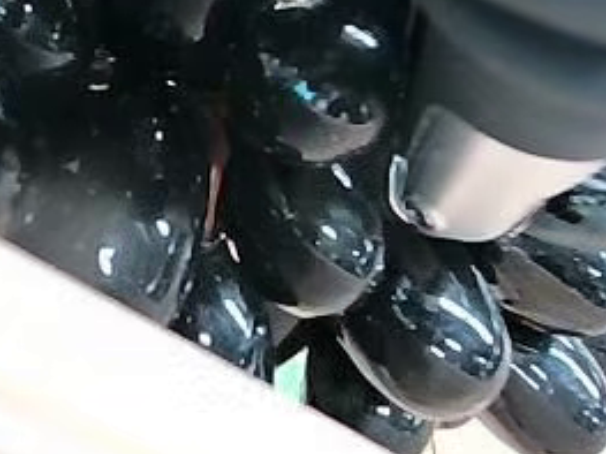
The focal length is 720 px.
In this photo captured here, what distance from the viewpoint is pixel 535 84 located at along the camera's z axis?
68 millimetres

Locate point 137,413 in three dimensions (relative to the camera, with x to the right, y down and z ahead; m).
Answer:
(-0.015, 0.017, 0.063)

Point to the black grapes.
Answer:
(102, 180)

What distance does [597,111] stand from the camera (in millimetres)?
68

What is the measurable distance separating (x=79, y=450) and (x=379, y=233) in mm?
50

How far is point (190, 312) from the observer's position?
9.3 cm

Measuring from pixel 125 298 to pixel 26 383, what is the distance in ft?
0.051

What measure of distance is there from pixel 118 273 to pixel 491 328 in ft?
0.187

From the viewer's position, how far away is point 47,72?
0.070m

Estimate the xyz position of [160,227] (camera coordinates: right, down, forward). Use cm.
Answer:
(-1.5, 0.0, 7.5)

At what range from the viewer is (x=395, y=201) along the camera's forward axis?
95 mm

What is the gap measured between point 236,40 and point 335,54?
0.48 inches

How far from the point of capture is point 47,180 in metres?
0.069

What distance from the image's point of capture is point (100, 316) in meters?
0.065

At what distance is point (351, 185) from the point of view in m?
0.092
